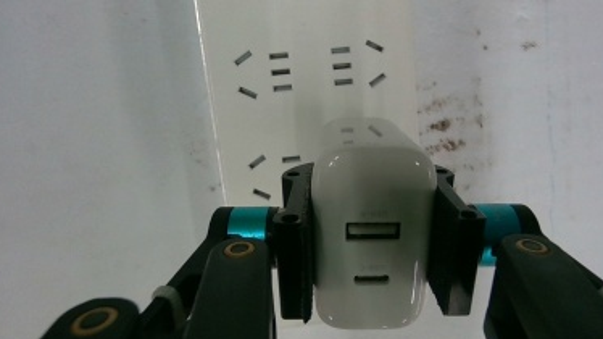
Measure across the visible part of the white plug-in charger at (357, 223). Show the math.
True span ≈ 3.0 cm
Edges: (315, 223), (429, 223)
Apparent span = 429 − 315 = 114 px
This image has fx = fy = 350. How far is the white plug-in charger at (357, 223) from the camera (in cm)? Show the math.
Distance from the camera = focal length × true span ÷ apparent span = 350 × 3.0 ÷ 114 = 9.2 cm
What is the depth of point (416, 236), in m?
0.093
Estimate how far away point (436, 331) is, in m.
0.197
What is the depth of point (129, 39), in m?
0.161
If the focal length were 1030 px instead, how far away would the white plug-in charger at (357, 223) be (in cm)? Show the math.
Distance from the camera = focal length × true span ÷ apparent span = 1030 × 3.0 ÷ 114 = 27.1 cm
